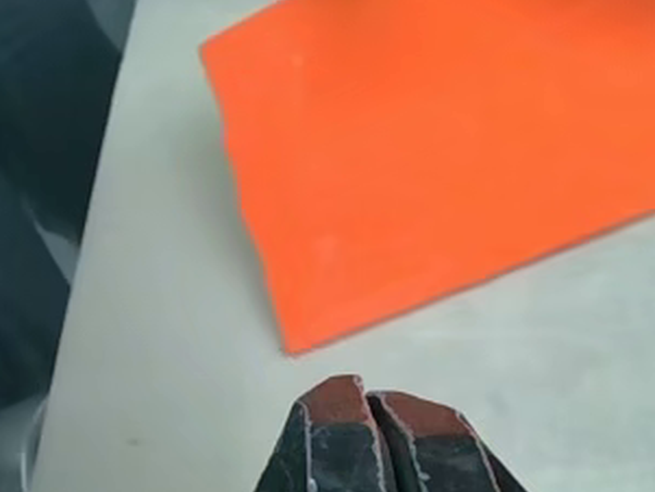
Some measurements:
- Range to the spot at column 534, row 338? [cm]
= 13.6
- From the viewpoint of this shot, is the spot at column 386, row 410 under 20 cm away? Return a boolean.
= True
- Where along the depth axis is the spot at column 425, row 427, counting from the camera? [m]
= 0.078
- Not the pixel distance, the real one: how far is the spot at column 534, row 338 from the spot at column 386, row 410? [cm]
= 6.0
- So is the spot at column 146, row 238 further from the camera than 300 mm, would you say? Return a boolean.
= False
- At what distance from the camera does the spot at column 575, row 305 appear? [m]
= 0.137
